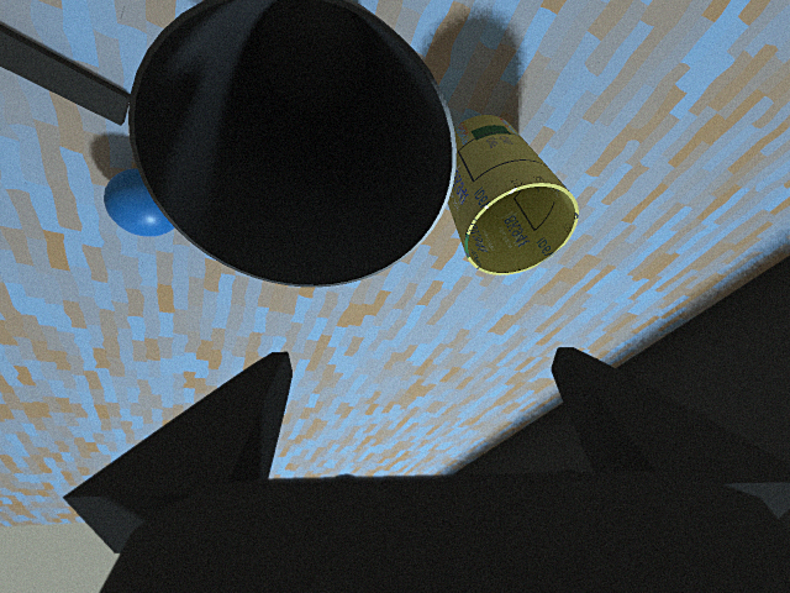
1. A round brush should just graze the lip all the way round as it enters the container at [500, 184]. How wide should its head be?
About 5.7 cm.
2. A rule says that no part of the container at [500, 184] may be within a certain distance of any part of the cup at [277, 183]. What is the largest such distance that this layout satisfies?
About 4.7 cm.
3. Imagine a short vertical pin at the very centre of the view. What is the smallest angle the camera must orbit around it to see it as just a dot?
About 49 deg.
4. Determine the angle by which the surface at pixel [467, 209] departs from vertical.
About 1 deg.
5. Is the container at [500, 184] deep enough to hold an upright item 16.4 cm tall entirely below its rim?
No.
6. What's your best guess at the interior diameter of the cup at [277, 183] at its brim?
About 8.7 cm.
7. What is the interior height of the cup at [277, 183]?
About 12.0 cm.
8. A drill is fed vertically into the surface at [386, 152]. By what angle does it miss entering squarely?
About 82 deg.
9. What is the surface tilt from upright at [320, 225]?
About 7 deg.
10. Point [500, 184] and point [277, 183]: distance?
About 10.5 cm.
